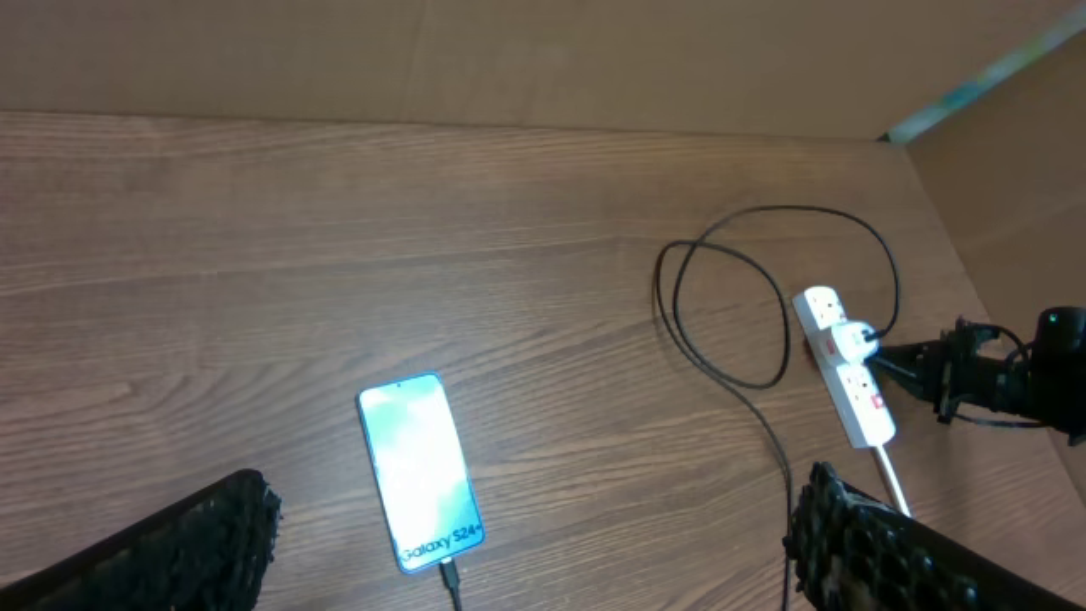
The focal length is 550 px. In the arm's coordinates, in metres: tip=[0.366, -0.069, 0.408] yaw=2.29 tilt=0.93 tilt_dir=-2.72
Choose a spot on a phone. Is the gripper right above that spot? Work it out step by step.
Phone: pixel (419, 469)
Spot straight below the gripper: (352, 536)
Gap right in the picture ≈ 0.049 m
Gap up in the picture ≈ 0.056 m
Picture right, in the arm's axes = (cos(yaw), sin(yaw)) = (cos(2.29), sin(2.29)) = (-0.659, 0.752)
Picture up, in the arm's axes = (-sin(yaw), cos(yaw)) = (-0.752, -0.659)
Move = gap right · picture right + gap up · picture up = 0.049 · (-0.659, 0.752) + 0.056 · (-0.752, -0.659) = (-0.074, 0.000) m
Goal = tip + move = (0.366, -0.069) + (-0.074, 0.000) = (0.292, -0.069) m
Length of the move = √((-0.074)² + 0.000²) = 0.074 m
Lined up (within 0.02 m)? 0.074 ≥ 0.02, so no
